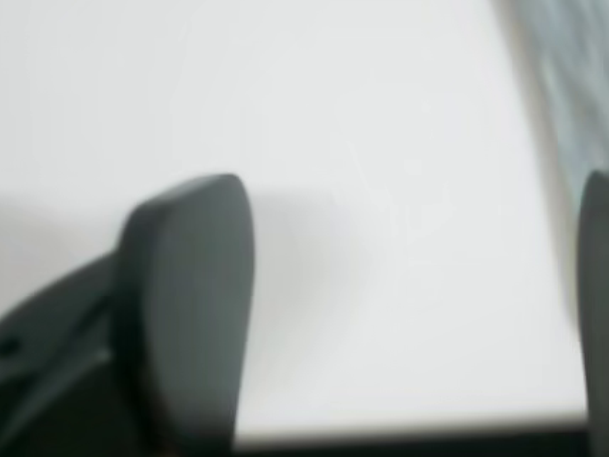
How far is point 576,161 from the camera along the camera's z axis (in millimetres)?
157

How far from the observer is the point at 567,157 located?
6.22 inches

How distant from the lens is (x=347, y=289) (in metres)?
0.175

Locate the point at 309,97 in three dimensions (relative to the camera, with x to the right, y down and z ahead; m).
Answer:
(0.002, -0.028, 0.172)

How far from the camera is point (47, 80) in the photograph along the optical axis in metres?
0.188

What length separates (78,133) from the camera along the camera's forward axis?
0.188 meters

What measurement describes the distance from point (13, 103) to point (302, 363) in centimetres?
8.9

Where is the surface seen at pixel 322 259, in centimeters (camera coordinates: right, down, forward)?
(0.5, 0.7, 17.6)

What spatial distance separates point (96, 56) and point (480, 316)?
10.3 centimetres

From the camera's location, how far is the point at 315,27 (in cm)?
16.9

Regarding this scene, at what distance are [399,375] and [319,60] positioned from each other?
0.072 m

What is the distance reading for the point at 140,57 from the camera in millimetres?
181

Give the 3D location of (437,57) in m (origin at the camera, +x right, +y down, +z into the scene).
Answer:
(0.029, -0.036, 0.163)

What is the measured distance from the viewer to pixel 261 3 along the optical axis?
17.2cm

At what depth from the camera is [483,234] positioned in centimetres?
16.5
